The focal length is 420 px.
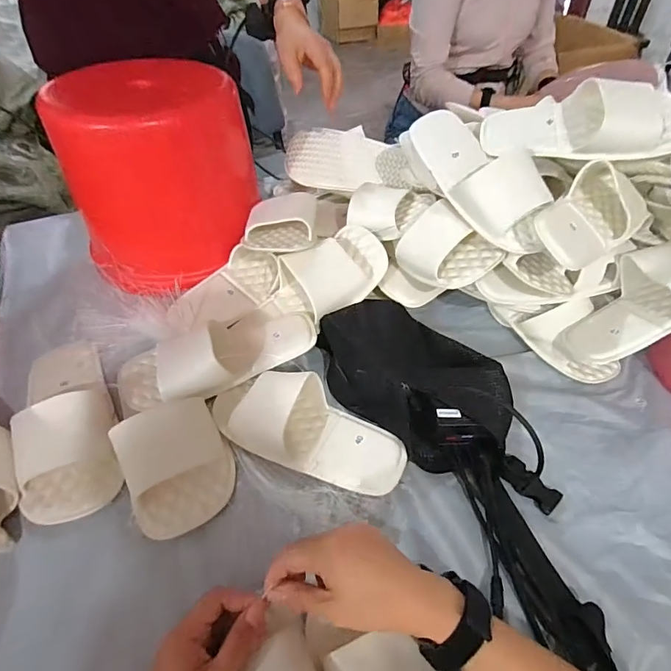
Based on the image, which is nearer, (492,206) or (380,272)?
(492,206)

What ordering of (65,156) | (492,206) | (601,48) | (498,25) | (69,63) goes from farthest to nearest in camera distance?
(601,48) → (498,25) → (69,63) → (65,156) → (492,206)

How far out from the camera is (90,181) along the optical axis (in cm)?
55.4

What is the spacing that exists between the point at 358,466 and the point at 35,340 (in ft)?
1.520

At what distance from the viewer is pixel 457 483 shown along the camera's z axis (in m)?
0.432

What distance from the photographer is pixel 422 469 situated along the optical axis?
1.435ft

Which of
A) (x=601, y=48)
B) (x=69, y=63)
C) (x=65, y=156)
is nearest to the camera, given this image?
(x=65, y=156)

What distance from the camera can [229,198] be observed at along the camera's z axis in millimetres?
631

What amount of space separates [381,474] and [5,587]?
1.164 ft

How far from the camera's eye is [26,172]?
129.3 centimetres

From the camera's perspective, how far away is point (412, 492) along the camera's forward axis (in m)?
0.424

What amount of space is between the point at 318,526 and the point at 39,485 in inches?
11.49

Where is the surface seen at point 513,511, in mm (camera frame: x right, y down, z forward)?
(177, 175, 405)

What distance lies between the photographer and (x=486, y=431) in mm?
435

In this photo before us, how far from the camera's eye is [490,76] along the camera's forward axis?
1118 mm

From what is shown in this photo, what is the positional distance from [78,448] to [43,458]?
3.4cm

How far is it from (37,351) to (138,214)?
22.4 centimetres

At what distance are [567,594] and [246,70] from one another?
4.787 feet

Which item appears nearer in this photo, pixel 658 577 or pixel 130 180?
pixel 658 577

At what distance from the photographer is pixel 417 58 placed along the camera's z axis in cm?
104.3

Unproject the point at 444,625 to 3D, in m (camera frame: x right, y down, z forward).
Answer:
(0.076, 0.202, 0.283)

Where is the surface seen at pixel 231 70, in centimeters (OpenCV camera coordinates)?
(-19.2, -49.1, 80.3)

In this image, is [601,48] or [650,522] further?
[601,48]
